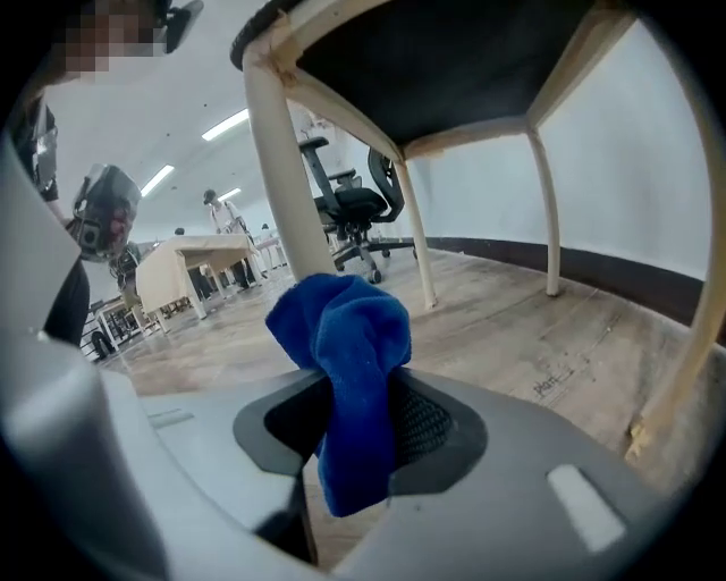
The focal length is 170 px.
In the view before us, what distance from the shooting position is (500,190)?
453mm

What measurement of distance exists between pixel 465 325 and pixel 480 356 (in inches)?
3.69

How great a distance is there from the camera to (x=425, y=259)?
0.41 m

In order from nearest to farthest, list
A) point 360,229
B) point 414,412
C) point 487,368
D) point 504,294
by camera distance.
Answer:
1. point 414,412
2. point 487,368
3. point 504,294
4. point 360,229

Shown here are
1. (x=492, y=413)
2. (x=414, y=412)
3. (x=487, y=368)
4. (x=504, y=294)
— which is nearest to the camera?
(x=492, y=413)

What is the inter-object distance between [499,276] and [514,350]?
0.34 m

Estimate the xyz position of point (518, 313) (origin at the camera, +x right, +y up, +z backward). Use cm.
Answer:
(31.8, -6.0, -28.0)

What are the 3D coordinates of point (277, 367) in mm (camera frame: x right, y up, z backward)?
(-201, -191, -352)

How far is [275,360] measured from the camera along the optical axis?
1.262 ft

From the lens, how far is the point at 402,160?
0.33 metres

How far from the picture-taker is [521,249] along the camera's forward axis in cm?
44.6

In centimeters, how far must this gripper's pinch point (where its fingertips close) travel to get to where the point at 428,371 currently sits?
18.9

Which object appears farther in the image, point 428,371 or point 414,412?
point 428,371

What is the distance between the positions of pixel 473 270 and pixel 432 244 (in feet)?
1.95

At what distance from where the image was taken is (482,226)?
611mm

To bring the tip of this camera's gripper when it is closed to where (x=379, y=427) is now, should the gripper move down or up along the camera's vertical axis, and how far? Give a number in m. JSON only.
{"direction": "down", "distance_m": 0.029}

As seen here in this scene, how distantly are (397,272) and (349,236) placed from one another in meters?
0.40

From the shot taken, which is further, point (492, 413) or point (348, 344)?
point (348, 344)

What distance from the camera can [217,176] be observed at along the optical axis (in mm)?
3658

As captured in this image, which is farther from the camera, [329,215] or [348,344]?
[329,215]

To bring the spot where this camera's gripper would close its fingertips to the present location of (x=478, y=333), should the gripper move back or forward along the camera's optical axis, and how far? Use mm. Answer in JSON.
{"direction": "forward", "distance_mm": 174}

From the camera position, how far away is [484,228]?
60.3 centimetres

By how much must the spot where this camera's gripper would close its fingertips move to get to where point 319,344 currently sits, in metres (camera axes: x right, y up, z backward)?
(-0.017, 0.021, 0.018)

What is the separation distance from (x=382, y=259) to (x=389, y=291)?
71.8 cm

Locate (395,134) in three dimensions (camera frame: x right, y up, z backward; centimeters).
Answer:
(6.3, 30.2, -27.8)

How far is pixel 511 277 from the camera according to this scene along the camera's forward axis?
429 mm

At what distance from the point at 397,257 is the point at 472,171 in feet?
2.47
